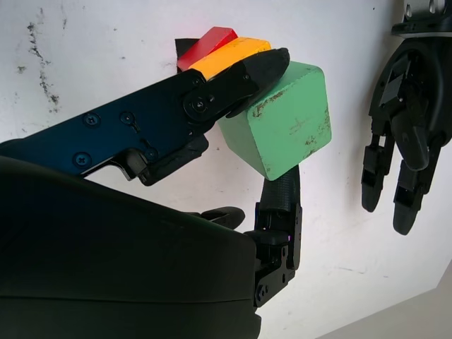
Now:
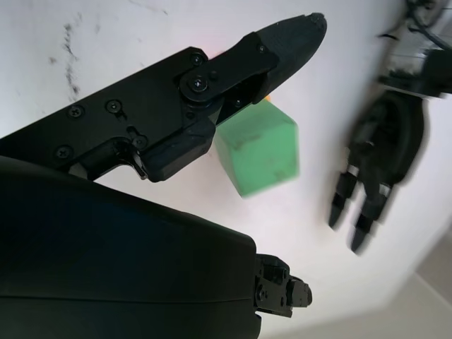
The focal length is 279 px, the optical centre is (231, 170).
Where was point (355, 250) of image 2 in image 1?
[401, 230]
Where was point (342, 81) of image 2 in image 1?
[351, 41]
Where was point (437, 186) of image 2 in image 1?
out of view
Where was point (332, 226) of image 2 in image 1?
[367, 207]
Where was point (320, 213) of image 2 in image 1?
[350, 196]
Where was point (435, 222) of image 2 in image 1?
out of view
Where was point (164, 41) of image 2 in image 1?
[142, 26]
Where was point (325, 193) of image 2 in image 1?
[351, 172]
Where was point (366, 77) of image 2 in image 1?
[377, 32]
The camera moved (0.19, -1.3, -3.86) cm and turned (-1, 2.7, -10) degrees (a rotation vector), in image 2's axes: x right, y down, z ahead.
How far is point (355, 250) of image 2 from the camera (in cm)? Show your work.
In image 1: (401, 230)
Lens distortion: small
Corrected for the turn = (401, 230) rotated by (1, -2.7, 10) degrees = (371, 250)
Disparity in x = 371 - 355 = 16 px
Pixels from centre = 371 - 231 = 140 px
Depth = (focal length · move right - pixels from centre · move ahead) / disparity = (279 · 0.19 - 140 · (-3.86)) / 16 = (53.01 - (-540.4)) / 16 = 593.41 / 16 = 37.1 cm
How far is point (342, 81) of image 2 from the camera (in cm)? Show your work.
In image 1: (351, 41)
Lens distortion: small
Corrected for the turn = (351, 41) rotated by (1, -2.7, 10) degrees = (357, 59)
Disparity in y = 59 - 81 = -22 px
Pixels from centre = 59 - 170 = -111 px
Depth = (focal length · move down - pixels from centre · move ahead) / disparity = (279 · (-1.3) - (-111) · (-3.86)) / (-22) = (-362.7 - 428.46) / (-22) = -791.16 / (-22) = 36.0 cm
